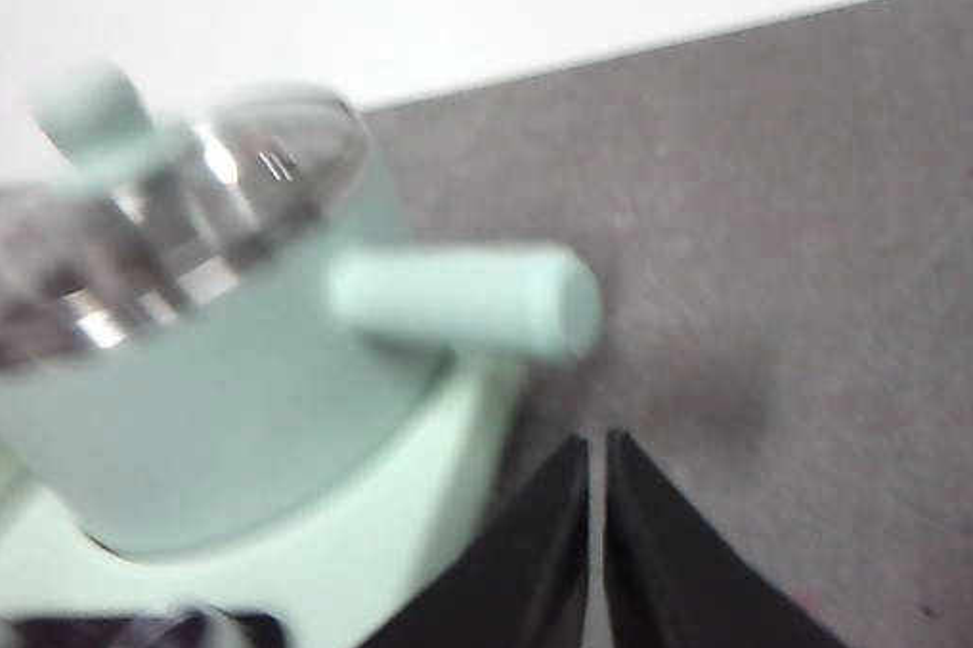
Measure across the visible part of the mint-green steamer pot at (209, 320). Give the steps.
Actual span: about 12.9 cm
Opposite edges: (167, 128), (348, 468)
Span in the image = sqrt((348 - 167)^2 + (468 - 128)^2) = 385 px
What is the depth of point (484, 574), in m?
0.084
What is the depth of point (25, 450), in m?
0.273
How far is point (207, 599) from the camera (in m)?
0.264
